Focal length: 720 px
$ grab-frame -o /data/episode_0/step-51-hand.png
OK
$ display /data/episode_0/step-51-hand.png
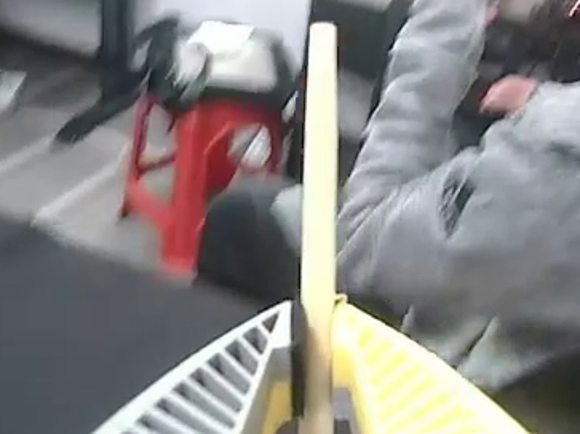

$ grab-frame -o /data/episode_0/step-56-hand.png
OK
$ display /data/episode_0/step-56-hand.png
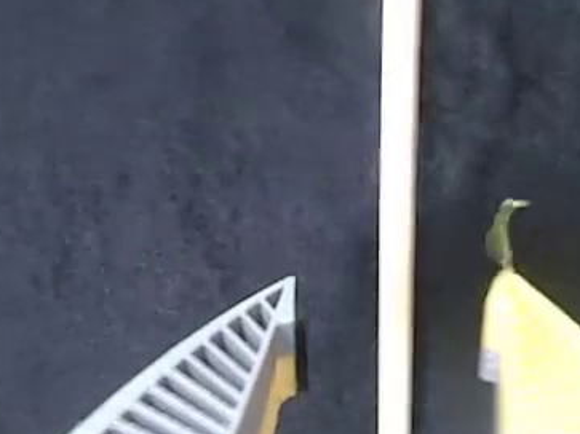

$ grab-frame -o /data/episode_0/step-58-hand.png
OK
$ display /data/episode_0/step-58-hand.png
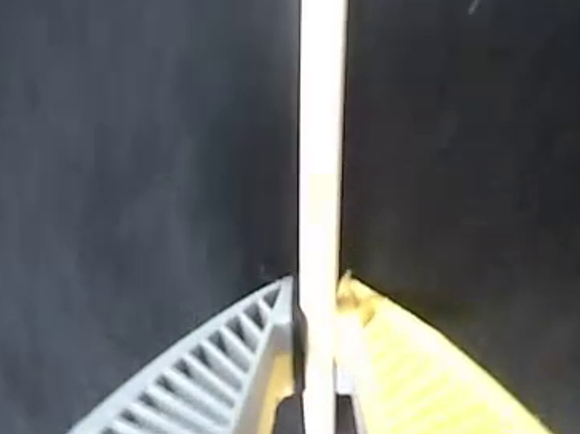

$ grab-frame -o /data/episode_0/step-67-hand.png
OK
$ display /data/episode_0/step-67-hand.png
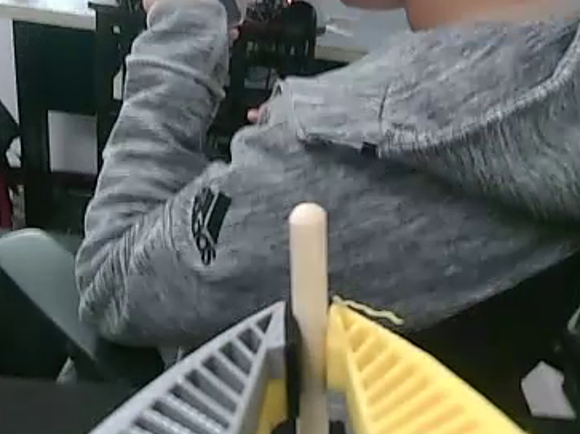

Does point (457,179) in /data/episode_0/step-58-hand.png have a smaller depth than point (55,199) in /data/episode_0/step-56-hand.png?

Yes

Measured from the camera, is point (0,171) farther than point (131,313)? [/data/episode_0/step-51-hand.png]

Yes

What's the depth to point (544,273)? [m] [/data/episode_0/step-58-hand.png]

Approximately 0.116m

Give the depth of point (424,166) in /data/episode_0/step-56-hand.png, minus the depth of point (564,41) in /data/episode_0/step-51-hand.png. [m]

-0.987m

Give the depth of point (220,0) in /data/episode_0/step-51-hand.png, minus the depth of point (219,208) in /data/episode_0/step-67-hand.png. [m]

1.608m

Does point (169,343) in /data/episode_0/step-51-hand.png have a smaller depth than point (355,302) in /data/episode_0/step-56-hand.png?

No

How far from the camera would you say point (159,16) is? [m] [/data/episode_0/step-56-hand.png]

Approximately 0.140m

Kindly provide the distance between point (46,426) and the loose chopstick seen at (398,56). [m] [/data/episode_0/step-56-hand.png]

Approximately 0.119m

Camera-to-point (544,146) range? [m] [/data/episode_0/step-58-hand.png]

Approximately 0.106m

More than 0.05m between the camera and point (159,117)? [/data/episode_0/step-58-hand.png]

Yes

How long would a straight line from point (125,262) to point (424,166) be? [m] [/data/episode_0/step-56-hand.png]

Approximately 0.068m

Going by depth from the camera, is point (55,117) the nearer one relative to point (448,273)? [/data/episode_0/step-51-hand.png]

No

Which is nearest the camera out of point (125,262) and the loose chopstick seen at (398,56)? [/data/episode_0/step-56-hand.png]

The loose chopstick seen at (398,56)

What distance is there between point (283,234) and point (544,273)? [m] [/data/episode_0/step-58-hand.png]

Approximately 0.043m

